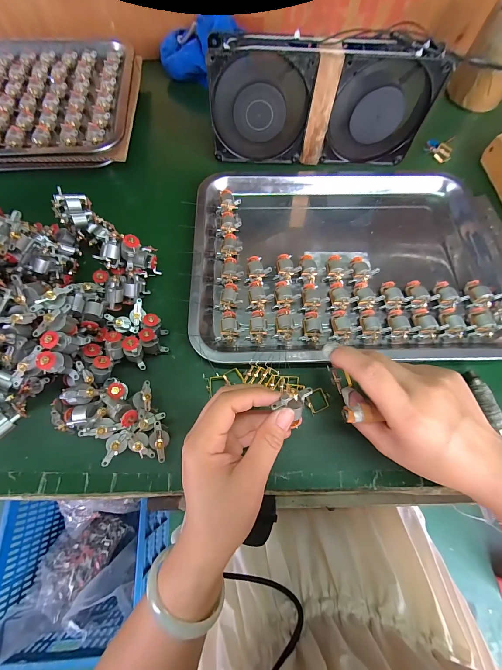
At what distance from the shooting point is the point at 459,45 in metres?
0.510

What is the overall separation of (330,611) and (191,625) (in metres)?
0.176

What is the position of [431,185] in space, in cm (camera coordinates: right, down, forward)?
(24.3, -20.1, 38.1)

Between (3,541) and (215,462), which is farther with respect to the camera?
(3,541)

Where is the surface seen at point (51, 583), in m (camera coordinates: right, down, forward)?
(-0.488, 0.608, 0.693)

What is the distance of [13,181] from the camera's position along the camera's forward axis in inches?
16.08

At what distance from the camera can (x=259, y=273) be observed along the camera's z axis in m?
0.318

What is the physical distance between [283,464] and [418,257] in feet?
0.951

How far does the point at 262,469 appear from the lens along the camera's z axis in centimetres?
19.1

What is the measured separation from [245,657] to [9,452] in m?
0.314

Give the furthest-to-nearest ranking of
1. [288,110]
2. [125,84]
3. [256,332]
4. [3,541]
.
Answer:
[3,541], [125,84], [288,110], [256,332]

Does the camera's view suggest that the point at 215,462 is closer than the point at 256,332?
Yes

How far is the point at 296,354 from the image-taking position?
0.276 meters

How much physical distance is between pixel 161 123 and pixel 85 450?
1.777ft

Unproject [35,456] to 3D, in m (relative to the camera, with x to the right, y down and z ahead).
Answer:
(-0.195, 0.110, 0.256)

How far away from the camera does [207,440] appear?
0.187 metres

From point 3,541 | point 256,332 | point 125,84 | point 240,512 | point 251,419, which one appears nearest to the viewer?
point 240,512

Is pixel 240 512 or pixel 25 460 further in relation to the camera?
pixel 25 460

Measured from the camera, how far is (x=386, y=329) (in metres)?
0.287

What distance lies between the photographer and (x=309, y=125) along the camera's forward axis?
35.5 cm

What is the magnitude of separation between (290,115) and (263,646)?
0.597 meters

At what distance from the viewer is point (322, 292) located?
13.04 inches

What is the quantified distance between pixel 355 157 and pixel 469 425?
385 mm
